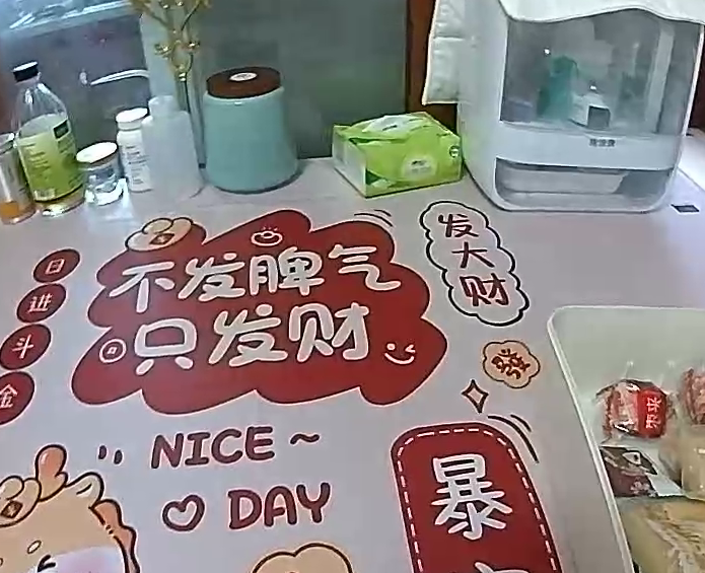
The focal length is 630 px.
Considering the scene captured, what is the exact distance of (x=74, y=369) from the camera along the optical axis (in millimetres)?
489

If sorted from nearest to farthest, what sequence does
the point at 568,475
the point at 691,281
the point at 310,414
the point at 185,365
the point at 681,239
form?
the point at 568,475 < the point at 310,414 < the point at 185,365 < the point at 691,281 < the point at 681,239

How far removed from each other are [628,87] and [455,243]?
262 mm

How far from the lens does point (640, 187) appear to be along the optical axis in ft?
2.217

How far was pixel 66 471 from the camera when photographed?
403 mm

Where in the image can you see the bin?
(568, 352)

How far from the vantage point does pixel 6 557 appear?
343mm

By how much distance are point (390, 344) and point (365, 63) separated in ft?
1.397

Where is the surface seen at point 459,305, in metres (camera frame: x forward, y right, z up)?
(0.548, 0.094, -0.016)

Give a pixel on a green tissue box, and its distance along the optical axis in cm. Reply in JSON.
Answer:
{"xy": [401, 154], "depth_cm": 68.6}

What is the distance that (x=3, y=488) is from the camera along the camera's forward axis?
39.0 cm

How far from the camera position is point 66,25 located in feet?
2.205

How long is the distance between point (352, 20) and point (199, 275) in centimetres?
38.1

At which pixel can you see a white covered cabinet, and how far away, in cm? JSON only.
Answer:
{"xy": [578, 109], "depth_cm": 61.1}

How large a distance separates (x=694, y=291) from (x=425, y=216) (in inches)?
11.64

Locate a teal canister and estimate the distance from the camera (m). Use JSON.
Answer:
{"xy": [249, 134], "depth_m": 0.676}

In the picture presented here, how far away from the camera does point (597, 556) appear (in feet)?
0.989

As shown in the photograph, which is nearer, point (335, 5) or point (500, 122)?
point (500, 122)

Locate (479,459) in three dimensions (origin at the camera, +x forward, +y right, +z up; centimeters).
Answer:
(41.2, 8.8, -11.7)

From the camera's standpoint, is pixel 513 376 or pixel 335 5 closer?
pixel 513 376

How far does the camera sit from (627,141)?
24.19 inches
